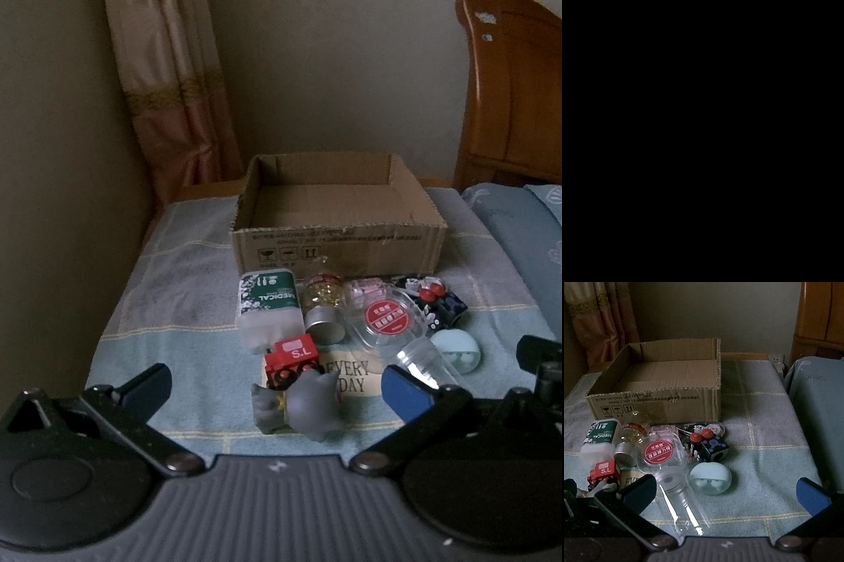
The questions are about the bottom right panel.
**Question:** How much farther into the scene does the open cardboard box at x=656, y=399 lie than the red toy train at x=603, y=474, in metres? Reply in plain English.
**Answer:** The open cardboard box at x=656, y=399 is farther by 0.066 metres.

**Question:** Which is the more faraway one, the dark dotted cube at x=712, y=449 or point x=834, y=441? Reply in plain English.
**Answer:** Point x=834, y=441, by depth.

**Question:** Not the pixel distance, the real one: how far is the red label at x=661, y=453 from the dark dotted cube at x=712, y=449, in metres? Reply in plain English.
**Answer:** About 0.075 metres.

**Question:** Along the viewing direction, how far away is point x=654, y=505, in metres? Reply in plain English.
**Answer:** I'd estimate 0.290 metres.

